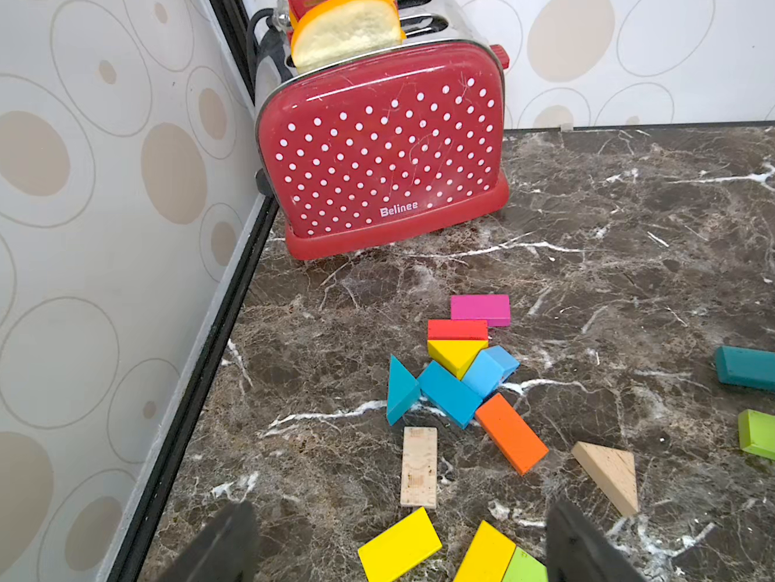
The z-distance from the camera to the yellow block at x=406, y=543 is 0.302 m.
The estimate for the length of the yellow block at x=406, y=543 is 0.060 m.
